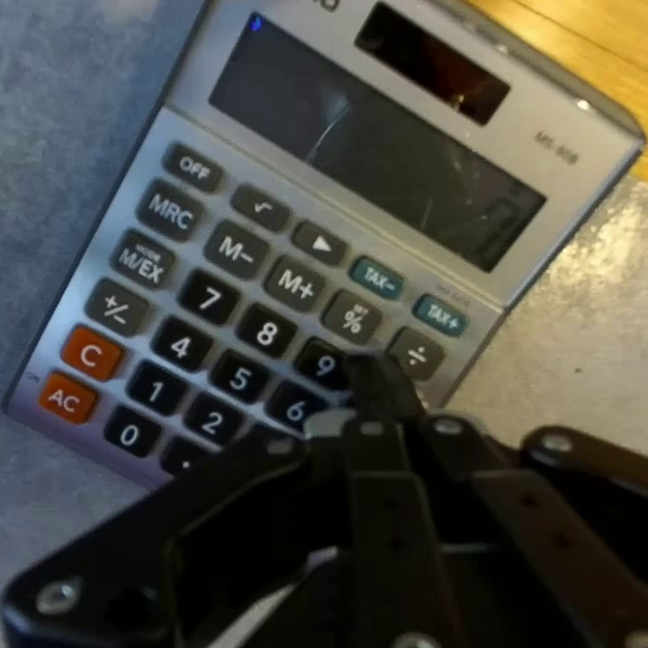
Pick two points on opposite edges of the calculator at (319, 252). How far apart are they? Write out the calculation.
Real span ≈ 10.3 cm
Edge pixels: (131, 155), (488, 339)
Span in pixels = √((488 - 131)² + (339 - 155)²) = 402 px
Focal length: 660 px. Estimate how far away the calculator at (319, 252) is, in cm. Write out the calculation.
Depth = focal length × real span / span in pixels = 660 × 10.3 / 402 = 16.9 cm
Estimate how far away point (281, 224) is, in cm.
16.6
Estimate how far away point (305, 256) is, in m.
0.169
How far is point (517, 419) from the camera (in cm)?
19.4
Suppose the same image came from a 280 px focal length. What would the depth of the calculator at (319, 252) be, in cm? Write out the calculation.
Depth = focal length × real span / span in pixels = 280 × 10.3 / 402 = 7.2 cm
